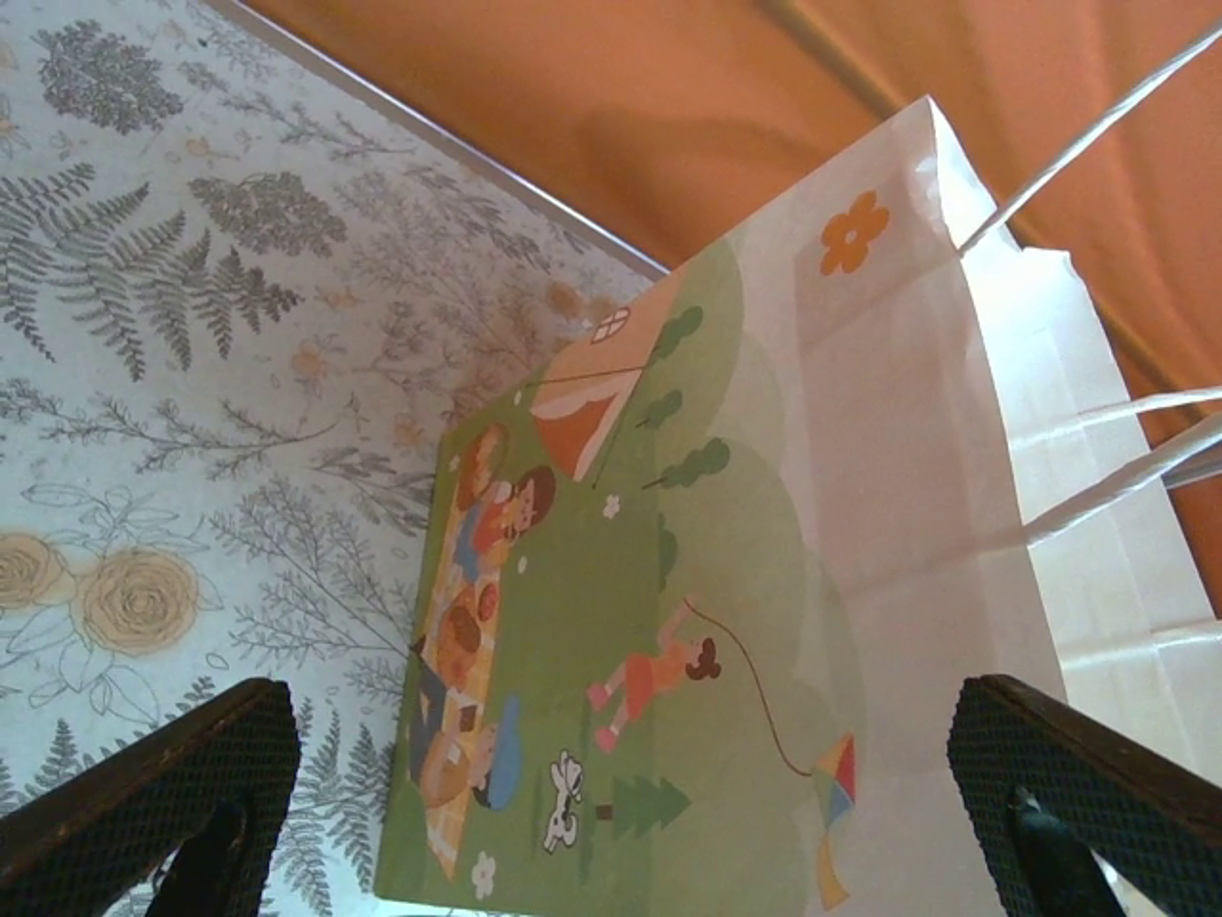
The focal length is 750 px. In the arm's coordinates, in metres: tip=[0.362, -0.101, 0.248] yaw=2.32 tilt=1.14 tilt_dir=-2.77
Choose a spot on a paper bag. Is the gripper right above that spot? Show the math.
Paper bag: at (764, 574)
Going straight down, the gripper lands at: (185, 831)
Gap right in the image ≈ 0.083 m
Gap up in the image ≈ 0.054 m
Image right, in the arm's axes = (cos(yaw), sin(yaw)) = (cos(2.32), sin(2.32)) = (-0.681, 0.732)
Image up, in the arm's axes = (-sin(yaw), cos(yaw)) = (-0.732, -0.681)
Move = gap right × image right + gap up × image up = 0.083 × (-0.681, 0.732) + 0.054 × (-0.732, -0.681) = (-0.096, 0.024) m
New position = tip + move = (0.362, -0.101) + (-0.096, 0.024) = (0.266, -0.077) m
Length of the move = √((-0.096)² + 0.024²) = 0.099 m
Lined up (within 0.02 m)? 0.099 ≥ 0.02, so no
